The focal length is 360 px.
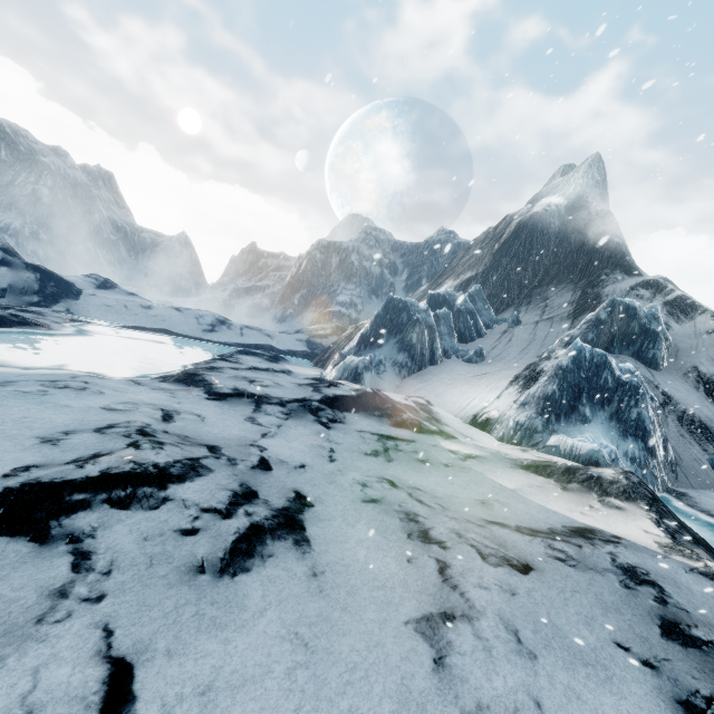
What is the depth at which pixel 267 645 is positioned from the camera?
3.78 m

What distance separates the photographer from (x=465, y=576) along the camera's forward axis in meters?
5.60

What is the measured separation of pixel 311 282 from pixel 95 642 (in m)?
71.4

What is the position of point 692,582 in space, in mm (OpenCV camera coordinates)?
(5818, 3920, 6195)

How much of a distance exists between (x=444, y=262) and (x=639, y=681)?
7678 cm

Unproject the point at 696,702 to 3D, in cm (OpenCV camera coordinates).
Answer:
(390, 397, 410)

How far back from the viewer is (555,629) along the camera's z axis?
487 centimetres

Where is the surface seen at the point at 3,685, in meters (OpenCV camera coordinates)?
(-2.77, 2.57, 2.80)

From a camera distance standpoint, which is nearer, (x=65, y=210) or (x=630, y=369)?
(x=630, y=369)

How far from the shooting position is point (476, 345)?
32.2 m

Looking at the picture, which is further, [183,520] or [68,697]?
[183,520]

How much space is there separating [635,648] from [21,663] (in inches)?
270

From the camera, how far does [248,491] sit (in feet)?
21.4

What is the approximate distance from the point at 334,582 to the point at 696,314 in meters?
37.0

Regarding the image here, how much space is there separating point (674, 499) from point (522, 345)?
1754 cm

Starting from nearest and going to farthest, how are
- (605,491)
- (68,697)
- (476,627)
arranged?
(68,697), (476,627), (605,491)

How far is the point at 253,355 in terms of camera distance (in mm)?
27688

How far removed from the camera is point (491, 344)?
3200 centimetres

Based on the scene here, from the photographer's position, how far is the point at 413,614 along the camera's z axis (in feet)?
15.4

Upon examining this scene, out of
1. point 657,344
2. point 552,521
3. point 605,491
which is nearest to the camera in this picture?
point 552,521

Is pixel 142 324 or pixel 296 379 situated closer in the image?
pixel 296 379

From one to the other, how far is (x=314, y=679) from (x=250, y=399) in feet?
33.6

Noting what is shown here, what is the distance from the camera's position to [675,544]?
768 cm
